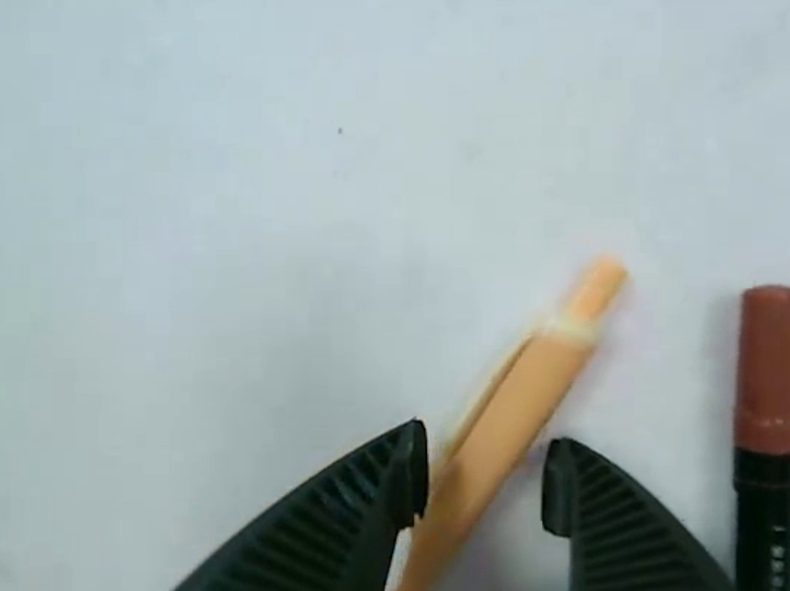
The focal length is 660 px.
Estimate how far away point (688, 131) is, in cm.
13.3
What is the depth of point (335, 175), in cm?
15.1
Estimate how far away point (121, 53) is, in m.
0.162
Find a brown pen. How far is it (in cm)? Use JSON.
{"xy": [770, 408], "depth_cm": 12.6}
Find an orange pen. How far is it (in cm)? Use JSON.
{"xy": [529, 380], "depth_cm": 14.0}
